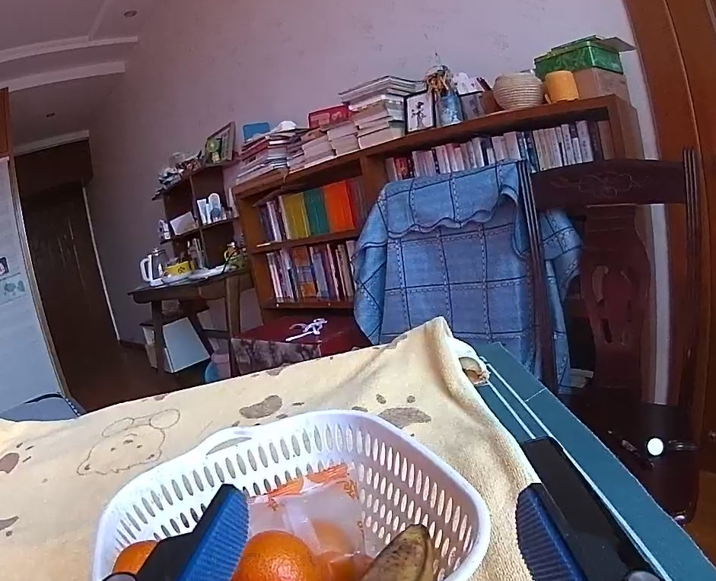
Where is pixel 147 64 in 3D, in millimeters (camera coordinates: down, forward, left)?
(-1835, 3109, 1621)

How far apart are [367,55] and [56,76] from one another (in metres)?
3.151

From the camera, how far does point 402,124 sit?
4.632ft

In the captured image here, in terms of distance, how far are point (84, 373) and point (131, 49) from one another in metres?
2.955

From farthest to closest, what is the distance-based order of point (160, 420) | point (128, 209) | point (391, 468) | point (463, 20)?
point (128, 209) → point (463, 20) → point (160, 420) → point (391, 468)

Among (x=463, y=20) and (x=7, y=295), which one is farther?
(x=7, y=295)

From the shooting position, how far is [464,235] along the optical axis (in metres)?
1.142

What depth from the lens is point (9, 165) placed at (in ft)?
9.421

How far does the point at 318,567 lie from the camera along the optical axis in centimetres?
17.1

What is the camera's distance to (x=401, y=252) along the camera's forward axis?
1283 mm

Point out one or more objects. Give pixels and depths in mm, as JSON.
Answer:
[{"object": "white basket", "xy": [421, 475], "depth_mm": 212}]

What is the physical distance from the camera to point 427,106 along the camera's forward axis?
135.5 cm

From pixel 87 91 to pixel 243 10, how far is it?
8.061ft

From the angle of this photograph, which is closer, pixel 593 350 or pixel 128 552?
pixel 128 552

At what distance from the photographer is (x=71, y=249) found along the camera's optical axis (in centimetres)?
486.2

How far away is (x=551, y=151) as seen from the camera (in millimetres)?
1133

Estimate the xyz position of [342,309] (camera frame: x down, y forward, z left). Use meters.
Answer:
(0.074, 1.798, 0.061)

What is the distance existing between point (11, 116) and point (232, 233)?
2968 mm
